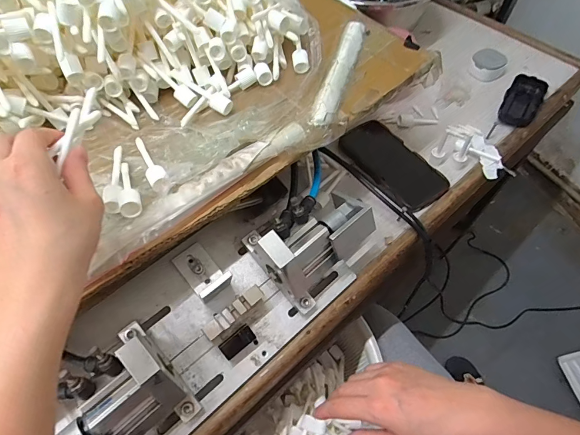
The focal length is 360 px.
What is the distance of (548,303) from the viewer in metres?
1.177

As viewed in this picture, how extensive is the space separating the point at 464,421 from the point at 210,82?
42.3 centimetres

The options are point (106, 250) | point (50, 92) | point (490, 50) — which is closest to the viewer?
point (106, 250)

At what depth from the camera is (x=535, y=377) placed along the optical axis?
3.395ft

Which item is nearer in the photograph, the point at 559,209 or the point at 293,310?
the point at 293,310

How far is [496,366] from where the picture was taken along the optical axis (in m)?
1.050

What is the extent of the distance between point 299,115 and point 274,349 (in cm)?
25.9

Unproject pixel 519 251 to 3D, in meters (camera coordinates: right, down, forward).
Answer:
(0.825, 0.124, 1.311)

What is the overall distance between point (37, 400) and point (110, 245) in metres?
0.143

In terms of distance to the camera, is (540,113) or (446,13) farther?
(446,13)

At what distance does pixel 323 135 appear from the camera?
1.254 feet

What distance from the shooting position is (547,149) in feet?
4.542

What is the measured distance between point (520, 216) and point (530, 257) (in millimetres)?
203

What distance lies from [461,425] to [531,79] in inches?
23.19

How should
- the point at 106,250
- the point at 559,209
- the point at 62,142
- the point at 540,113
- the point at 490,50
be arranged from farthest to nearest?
the point at 559,209
the point at 490,50
the point at 540,113
the point at 106,250
the point at 62,142

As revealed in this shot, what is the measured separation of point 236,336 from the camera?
379 mm

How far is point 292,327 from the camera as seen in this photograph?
1.342 ft

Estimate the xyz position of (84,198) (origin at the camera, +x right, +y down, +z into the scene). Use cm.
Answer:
(-13.5, -1.3, 24.0)

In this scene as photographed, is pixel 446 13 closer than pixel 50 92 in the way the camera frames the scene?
No

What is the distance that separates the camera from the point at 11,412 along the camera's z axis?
0.176 meters

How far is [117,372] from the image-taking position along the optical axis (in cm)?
31.3

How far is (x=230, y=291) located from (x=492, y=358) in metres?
0.980

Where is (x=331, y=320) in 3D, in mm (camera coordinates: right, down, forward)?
(49, 121, 428)
